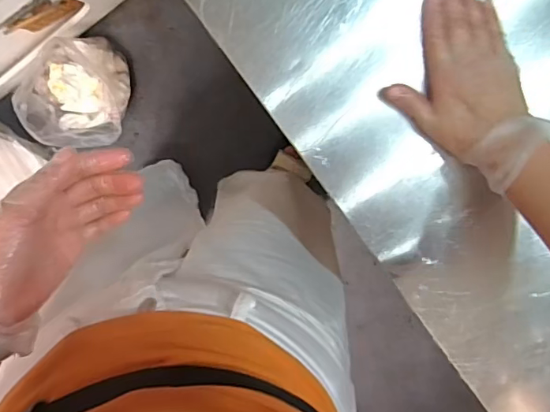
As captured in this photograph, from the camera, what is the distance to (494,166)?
1.344ft

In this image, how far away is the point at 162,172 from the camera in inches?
43.93

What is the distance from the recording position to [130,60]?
126.8cm

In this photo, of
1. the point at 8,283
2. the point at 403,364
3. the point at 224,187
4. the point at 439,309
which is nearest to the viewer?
the point at 8,283

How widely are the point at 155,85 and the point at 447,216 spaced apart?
3.277 ft

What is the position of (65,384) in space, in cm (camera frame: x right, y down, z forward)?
(-14.4, 12.2, 35.4)

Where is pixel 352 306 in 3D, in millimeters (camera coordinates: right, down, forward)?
(238, 308, 1587)

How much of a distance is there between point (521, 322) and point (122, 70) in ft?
3.540

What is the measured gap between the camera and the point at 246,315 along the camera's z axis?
15.72 inches

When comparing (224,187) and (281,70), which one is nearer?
(281,70)

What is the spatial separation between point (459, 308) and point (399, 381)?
1170 millimetres

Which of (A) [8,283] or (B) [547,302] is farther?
(B) [547,302]

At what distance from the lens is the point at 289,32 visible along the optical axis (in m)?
0.453

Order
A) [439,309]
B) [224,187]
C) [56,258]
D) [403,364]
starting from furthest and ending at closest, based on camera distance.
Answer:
[403,364]
[224,187]
[439,309]
[56,258]

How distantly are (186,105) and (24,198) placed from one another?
1034 millimetres

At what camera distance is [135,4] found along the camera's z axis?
3.993 ft

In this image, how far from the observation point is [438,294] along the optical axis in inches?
19.56

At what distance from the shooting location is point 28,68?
1.120 metres

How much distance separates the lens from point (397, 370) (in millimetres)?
1570

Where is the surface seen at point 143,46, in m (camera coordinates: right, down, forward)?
(-0.334, -0.407, 1.256)

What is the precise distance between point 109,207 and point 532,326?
1.354ft

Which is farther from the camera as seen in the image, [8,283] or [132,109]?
[132,109]

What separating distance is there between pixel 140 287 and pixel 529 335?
373mm
